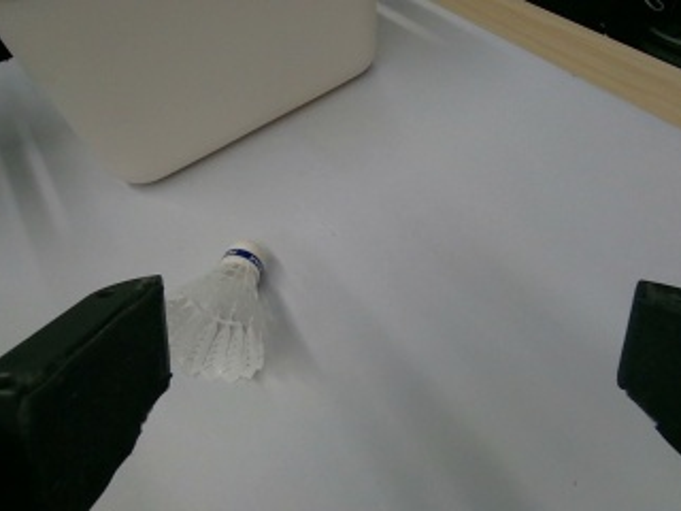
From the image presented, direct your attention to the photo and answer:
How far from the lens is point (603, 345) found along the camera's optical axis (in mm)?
237

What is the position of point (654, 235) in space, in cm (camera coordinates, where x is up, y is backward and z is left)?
(1.2, -27.5, -19.0)

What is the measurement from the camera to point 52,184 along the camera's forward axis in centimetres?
36.6

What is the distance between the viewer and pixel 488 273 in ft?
0.896

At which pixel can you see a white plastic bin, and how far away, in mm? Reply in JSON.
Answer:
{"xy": [184, 73], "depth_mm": 297}

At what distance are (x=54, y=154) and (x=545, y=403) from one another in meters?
0.407

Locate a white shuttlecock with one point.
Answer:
(226, 318)

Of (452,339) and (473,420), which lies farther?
(452,339)

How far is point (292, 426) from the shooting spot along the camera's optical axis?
0.771 feet

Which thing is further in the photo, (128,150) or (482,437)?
(128,150)

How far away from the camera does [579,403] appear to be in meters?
0.222

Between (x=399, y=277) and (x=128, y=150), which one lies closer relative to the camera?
(x=399, y=277)

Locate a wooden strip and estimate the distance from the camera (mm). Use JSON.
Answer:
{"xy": [643, 96], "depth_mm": 380}

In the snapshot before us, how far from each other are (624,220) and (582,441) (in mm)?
145

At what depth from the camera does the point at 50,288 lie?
0.307 m

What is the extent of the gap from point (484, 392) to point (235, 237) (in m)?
0.184

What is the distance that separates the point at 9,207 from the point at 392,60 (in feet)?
1.096

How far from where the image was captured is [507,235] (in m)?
0.288

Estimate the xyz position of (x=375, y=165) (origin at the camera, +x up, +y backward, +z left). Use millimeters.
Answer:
(66, -338, -26)

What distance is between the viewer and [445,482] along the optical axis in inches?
8.28
